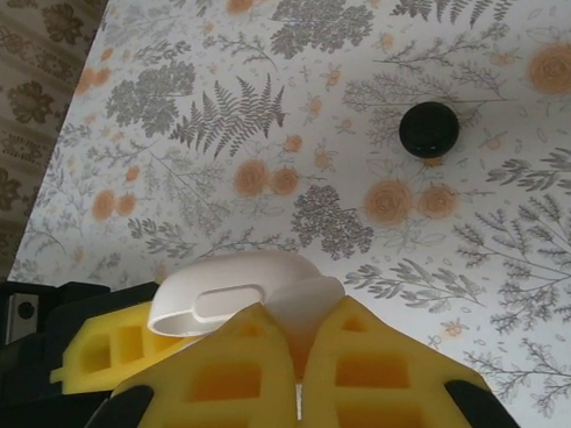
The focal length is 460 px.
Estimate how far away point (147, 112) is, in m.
0.582
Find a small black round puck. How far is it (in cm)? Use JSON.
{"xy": [429, 126], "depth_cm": 37.5}
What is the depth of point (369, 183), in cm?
40.5
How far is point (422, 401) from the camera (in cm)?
5.8
